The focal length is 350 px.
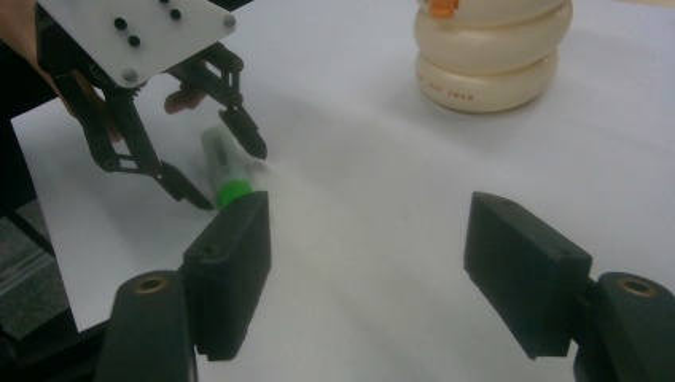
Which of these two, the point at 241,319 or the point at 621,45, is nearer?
the point at 241,319

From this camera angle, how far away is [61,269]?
235 mm

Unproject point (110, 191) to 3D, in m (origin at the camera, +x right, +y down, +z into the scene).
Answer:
(-0.184, 0.001, 0.279)

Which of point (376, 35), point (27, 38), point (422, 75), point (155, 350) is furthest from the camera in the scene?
point (376, 35)

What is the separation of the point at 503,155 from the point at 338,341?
15.7 centimetres

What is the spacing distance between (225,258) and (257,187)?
188 millimetres

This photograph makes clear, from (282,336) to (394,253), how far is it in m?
0.074

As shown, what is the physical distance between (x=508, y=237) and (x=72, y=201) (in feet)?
1.065

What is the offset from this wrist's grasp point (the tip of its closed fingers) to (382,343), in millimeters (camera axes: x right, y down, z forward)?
(13, 66, 53)

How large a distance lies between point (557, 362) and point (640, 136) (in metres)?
0.162

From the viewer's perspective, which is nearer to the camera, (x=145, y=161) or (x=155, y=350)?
(x=155, y=350)

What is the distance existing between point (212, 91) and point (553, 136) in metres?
0.226

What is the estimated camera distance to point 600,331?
0.060 metres

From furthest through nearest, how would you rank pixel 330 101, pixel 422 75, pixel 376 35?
pixel 376 35
pixel 330 101
pixel 422 75

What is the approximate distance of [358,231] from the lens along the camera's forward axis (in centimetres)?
20.9

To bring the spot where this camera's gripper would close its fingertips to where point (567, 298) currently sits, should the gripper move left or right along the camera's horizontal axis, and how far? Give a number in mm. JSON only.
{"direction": "right", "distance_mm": 37}

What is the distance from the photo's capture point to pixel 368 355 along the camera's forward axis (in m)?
0.163

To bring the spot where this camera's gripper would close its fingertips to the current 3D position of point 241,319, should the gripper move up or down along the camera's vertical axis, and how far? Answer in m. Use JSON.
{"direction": "down", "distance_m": 0.020}

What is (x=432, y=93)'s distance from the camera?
26.4 cm

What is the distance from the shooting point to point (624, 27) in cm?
29.4

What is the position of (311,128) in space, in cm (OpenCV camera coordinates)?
(-2.1, -5.1, 28.4)

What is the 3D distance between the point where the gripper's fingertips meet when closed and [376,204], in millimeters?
109

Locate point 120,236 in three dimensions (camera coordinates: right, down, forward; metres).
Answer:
(-0.154, 0.032, 0.245)

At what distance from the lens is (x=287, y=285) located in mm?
194

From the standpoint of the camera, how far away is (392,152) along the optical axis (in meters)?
0.249

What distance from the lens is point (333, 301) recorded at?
18.3cm

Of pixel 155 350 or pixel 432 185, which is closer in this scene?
pixel 155 350
